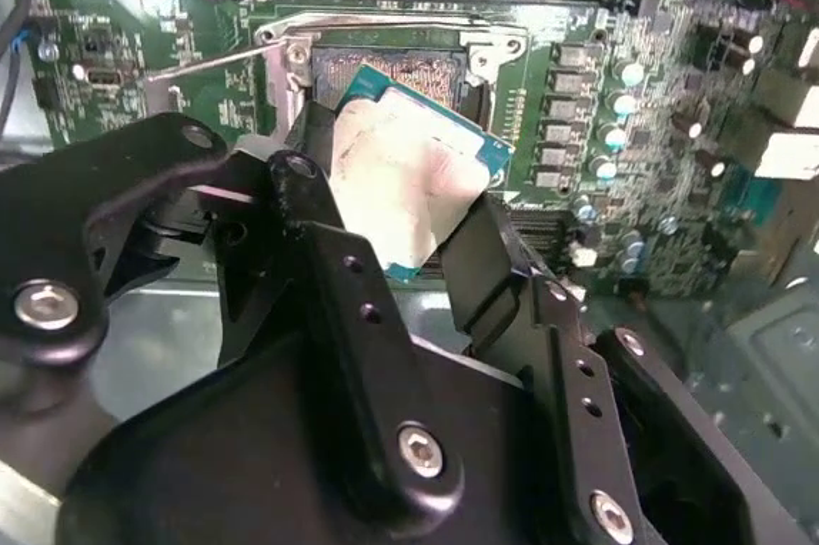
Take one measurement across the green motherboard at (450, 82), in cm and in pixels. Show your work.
True size ≈ 29.1 cm
Edges: (34, 82), (808, 82)
Size in pixels = 808 − 34 = 774 px
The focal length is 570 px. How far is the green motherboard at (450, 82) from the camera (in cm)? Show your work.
Distance from the camera = focal length × true size / size in pixels = 570 × 29.1 / 774 = 21.4 cm
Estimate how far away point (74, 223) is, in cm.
7.5
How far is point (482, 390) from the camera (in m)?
0.090
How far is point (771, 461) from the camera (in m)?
0.189
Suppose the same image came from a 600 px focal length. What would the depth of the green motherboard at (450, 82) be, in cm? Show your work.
Distance from the camera = focal length × true size / size in pixels = 600 × 29.1 / 774 = 22.6 cm
